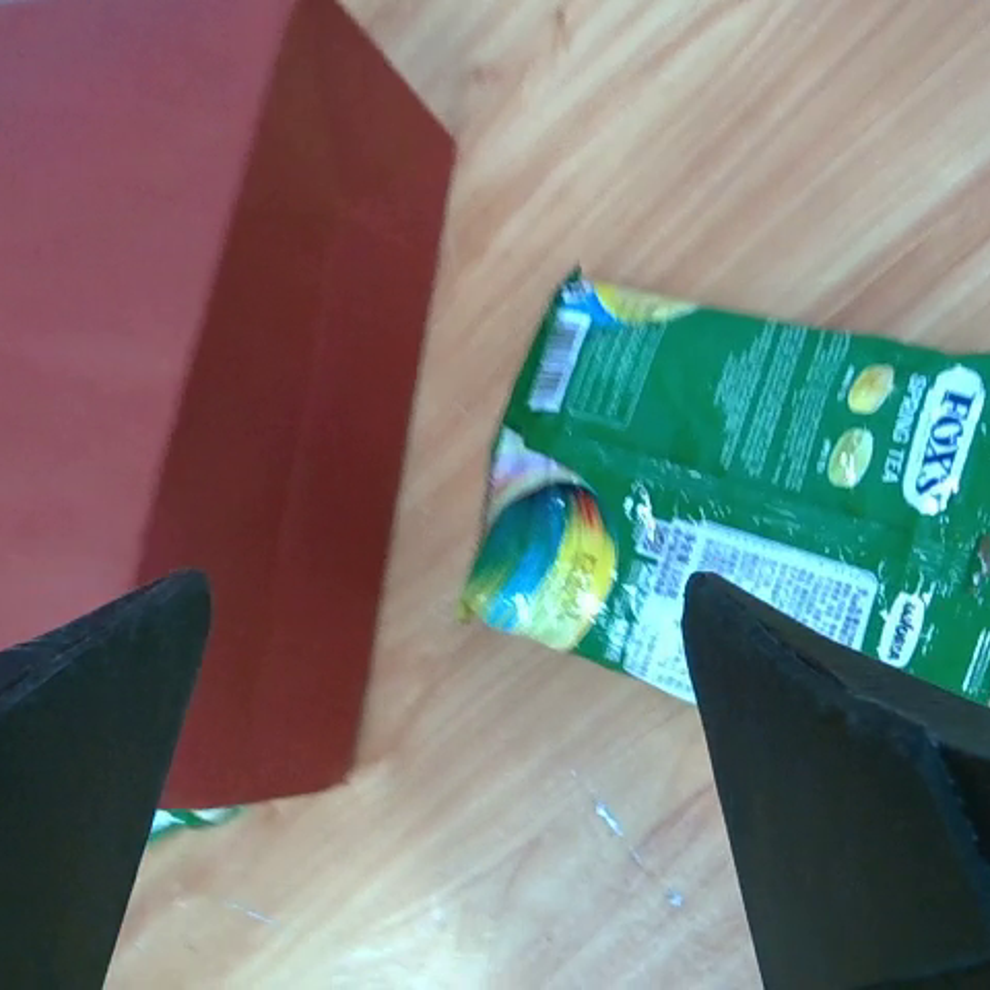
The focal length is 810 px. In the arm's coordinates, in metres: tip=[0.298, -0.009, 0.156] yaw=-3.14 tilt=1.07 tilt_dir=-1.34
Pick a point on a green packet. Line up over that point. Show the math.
Green packet: at (850, 475)
Where the gripper would land: (600, 605)
Error right in the picture ≈ 0.077 m
Error up in the picture ≈ 0.039 m
Picture right, in the arm's axes = (cos(yaw), sin(yaw)) = (cos(-3.14), sin(-3.14)) = (-1.000, -0.002)
Picture up, in the arm's axes = (-sin(yaw), cos(yaw)) = (0.002, -1.000)
Move = error right · picture right + error up · picture up = 0.077 · (-1.000, -0.002) + 0.039 · (0.002, -1.000) = (-0.077, -0.039) m
Target = tip + move = (0.298, -0.009) + (-0.077, -0.039) = (0.221, -0.048) m
Distance to move = √((-0.077)² + (-0.039)²) = 0.086 m
Lined up before moving (within 0.02 m)? 0.086 ≥ 0.02, so no
